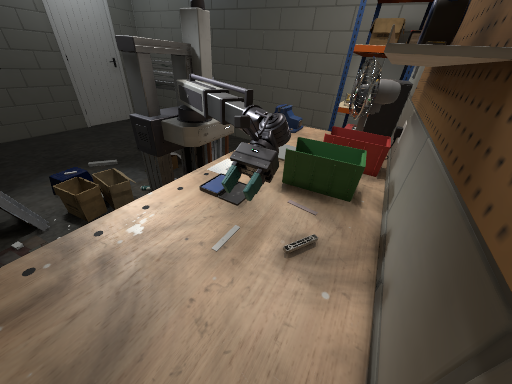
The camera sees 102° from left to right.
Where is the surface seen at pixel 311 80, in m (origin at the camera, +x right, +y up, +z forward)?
(0.751, 1.509, 2.822)

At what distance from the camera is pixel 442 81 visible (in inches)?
15.33

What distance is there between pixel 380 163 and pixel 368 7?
2.491 metres

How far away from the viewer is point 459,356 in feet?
0.492

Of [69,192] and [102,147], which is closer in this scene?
[69,192]

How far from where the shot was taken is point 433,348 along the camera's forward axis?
181 millimetres

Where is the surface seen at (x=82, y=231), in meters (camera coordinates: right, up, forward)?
(-0.395, -0.090, 0.474)

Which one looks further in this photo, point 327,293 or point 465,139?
point 327,293

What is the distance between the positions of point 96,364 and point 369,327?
403 mm

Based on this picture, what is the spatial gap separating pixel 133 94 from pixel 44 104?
363.5 centimetres

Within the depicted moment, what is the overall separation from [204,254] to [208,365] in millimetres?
194

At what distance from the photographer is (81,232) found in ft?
1.547

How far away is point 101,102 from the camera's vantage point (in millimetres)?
3808

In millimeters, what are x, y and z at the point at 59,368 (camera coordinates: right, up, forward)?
(-256, -230, 272)

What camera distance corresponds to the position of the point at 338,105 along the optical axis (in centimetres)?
172.5

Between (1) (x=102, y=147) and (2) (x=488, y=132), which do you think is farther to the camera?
(1) (x=102, y=147)

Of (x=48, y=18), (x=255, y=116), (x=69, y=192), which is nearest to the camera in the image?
(x=255, y=116)

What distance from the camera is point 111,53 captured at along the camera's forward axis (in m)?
3.702

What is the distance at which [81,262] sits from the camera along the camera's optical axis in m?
0.407

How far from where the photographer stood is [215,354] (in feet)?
0.971

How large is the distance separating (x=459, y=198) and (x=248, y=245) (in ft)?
1.183

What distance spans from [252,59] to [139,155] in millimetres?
2148

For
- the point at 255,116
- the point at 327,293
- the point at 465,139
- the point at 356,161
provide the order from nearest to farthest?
the point at 465,139, the point at 327,293, the point at 255,116, the point at 356,161
